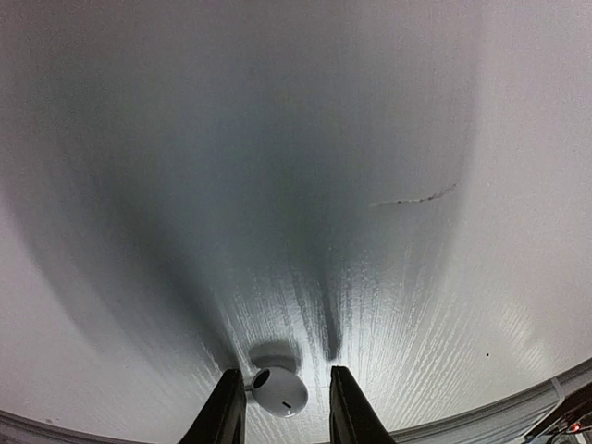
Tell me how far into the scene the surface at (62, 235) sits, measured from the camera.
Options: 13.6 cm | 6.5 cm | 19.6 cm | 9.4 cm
6.5 cm
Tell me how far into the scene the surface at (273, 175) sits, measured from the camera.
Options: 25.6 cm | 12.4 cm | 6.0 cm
6.0 cm
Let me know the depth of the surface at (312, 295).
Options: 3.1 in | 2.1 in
3.1 in
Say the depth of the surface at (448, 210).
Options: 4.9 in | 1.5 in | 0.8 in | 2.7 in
2.7 in
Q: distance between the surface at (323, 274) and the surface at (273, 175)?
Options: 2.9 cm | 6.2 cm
2.9 cm
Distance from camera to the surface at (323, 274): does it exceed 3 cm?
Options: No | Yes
Yes
